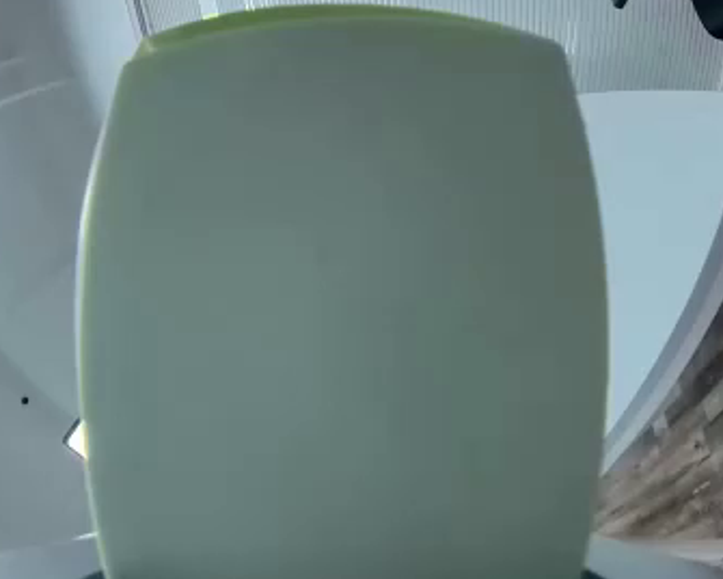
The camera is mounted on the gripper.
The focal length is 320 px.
Q: depth of the board at x=350, y=320
Report lengths in centimetres. Leave out the unit.
A: 6.7
Q: What is the depth value of the spot at pixel x=227, y=556 (centimetres)? Leave out the unit.
A: 6.1
Q: Along the viewing direction, how far away is the spot at pixel x=249, y=398 (centimetres)? Leave out the unit.
A: 6.5
Q: i need the depth for the spot at pixel x=510, y=253
Report lengths in centimetres. Leave out the unit.
A: 7.1
Q: Find the depth of the spot at pixel x=121, y=165. Report lengths in centimetres. Leave out the unit.
A: 7.0
Q: Need depth of the spot at pixel x=437, y=370 from the camera. Report lengths in centimetres. Leave out the unit.
A: 6.7
Q: Tell me how far it is between the spot at pixel x=257, y=301 and the board at x=350, y=320. Report lengths in centimetres. Leave out the unit.
A: 2.0
Q: In this picture, how far from the camera is the spot at pixel x=359, y=154 (centimetres)? Leave out the unit.
A: 7.1
